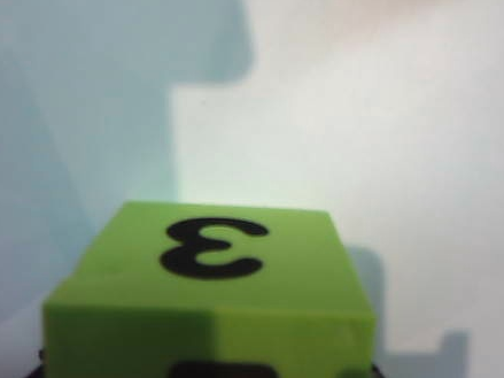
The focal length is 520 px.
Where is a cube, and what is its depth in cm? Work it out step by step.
Location: (210, 346)
Edges: (43, 319), (374, 319)
Apparent size = 374 - 43 = 331 px
Physical size: about 4.9 cm
Distance from the camera = focal length * physical size / apparent size = 520 * 4.9 / 331 = 7.7 cm
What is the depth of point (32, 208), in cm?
12.6
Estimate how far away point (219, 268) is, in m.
0.091
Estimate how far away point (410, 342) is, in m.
0.135
